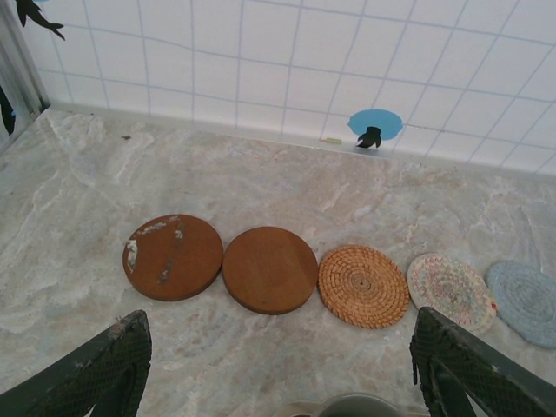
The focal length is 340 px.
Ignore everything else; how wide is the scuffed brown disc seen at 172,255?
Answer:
107 millimetres
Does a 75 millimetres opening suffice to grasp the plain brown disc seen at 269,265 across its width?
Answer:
no
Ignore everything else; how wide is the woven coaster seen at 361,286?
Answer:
105 millimetres
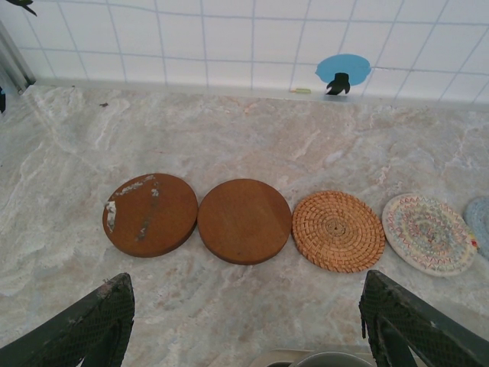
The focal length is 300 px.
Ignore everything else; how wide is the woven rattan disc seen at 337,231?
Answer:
106 millimetres
